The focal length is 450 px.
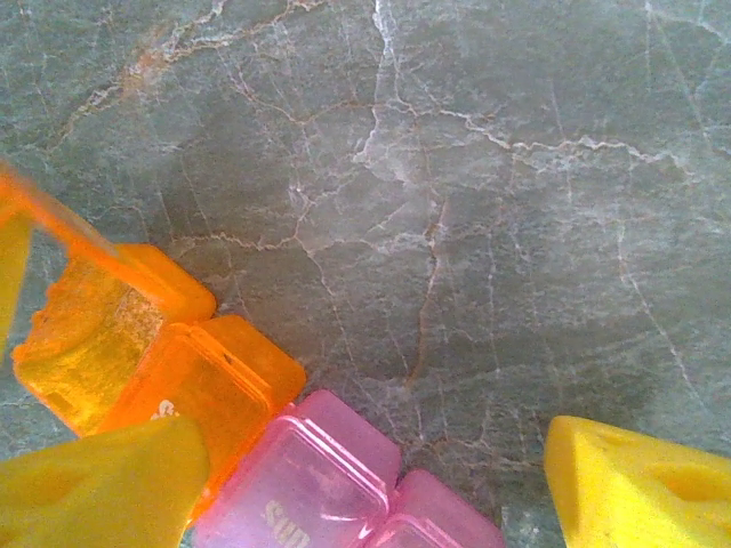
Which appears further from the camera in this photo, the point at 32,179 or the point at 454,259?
the point at 32,179

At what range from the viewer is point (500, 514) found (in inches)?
3.97

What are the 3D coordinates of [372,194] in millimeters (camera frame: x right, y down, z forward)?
(1, -17, 102)

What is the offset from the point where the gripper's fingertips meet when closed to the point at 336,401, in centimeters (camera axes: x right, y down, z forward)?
(-0.8, -0.5, 0.9)

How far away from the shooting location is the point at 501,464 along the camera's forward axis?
10.0 cm

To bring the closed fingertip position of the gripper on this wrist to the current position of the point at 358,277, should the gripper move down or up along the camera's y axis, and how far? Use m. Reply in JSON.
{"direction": "up", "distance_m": 0.033}

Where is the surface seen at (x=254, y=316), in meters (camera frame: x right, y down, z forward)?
(-0.029, 0.012, 0.111)

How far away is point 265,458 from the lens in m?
0.087

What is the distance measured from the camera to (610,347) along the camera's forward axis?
93mm

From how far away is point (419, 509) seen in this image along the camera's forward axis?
8.8cm

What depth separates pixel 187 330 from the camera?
0.313 feet

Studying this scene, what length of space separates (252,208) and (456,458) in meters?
0.076

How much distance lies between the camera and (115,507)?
6.5cm

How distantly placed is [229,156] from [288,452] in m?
0.070

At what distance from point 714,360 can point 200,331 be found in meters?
0.106

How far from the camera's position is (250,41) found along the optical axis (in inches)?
4.17

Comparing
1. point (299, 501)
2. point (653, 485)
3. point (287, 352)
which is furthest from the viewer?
point (287, 352)

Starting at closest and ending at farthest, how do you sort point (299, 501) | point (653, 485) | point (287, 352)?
point (653, 485) < point (299, 501) < point (287, 352)

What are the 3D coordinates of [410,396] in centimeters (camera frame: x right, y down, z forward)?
(0.9, 2.9, 10.4)

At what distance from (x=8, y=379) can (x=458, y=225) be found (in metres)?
0.137

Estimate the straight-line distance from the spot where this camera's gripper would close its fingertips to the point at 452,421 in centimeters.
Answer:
2.0

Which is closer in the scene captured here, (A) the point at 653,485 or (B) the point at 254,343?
(A) the point at 653,485

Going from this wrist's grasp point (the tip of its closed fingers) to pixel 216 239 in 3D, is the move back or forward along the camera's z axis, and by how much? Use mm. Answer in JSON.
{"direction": "forward", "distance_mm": 18}

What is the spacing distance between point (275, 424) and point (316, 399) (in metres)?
0.012

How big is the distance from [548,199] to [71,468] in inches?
3.91

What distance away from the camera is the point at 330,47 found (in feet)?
0.333

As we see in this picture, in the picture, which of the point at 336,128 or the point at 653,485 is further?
the point at 336,128
